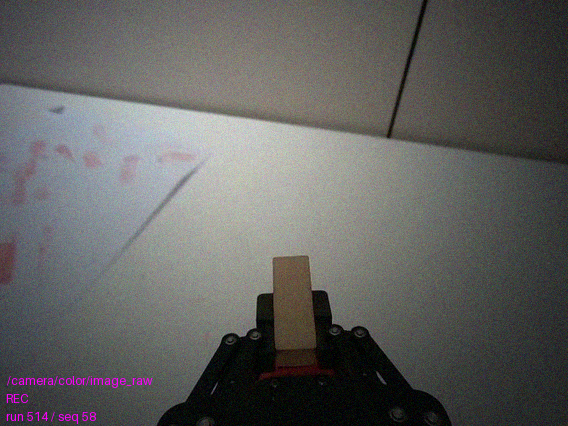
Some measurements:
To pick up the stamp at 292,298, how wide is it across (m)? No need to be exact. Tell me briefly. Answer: I'd put it at 0.02 m.
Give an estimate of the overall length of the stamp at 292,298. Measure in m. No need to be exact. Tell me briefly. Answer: Best guess, 0.05 m.
